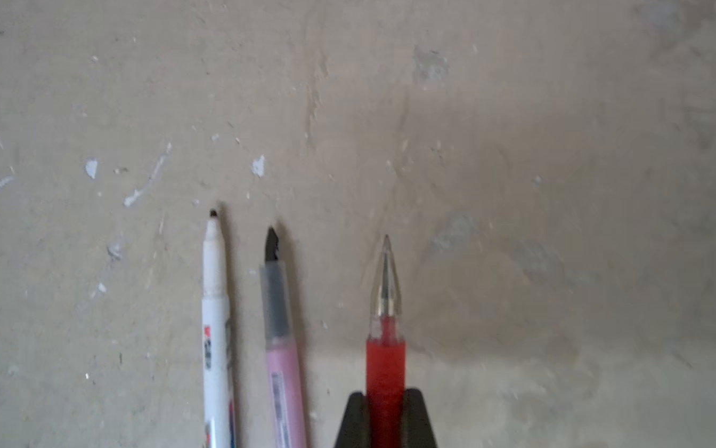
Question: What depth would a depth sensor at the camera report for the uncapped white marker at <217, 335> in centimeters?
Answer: The camera is 14.2 centimeters from the uncapped white marker at <217, 335>.

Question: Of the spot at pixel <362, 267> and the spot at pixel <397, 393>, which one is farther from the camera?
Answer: the spot at pixel <362, 267>

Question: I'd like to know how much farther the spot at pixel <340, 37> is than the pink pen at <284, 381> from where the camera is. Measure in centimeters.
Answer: 2.3 centimeters.

